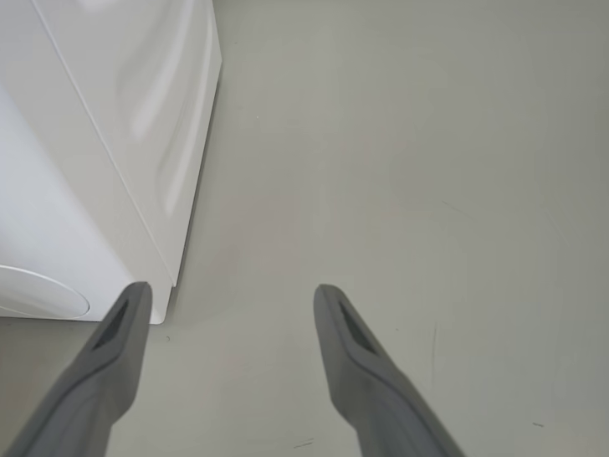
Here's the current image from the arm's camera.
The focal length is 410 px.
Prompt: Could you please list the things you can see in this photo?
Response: I can see two grey gripper fingers, part of a white appliance-like object with a curved outline on its front, and a plain grey surface with a few marks.

Prompt: So how far away from us is the point at 445,308 in this picture in cm? Leave out the unit.
Response: 37.2

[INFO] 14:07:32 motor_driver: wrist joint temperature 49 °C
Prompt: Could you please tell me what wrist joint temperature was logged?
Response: It was 49 °C.

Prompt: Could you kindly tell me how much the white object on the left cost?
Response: Sorry, the photo can't tell me that.

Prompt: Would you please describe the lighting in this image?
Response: The lighting is soft and fairly even, with the edges of the picture a little darker.

Prompt: In this picture, how far from the camera is the point near 21,292 in cm? Leave out the unit.
Response: 29.0

Prompt: What's the 3D distance the point near 21,292 to the point at 493,40 in cm? Leave out the unit.
Response: 62.4

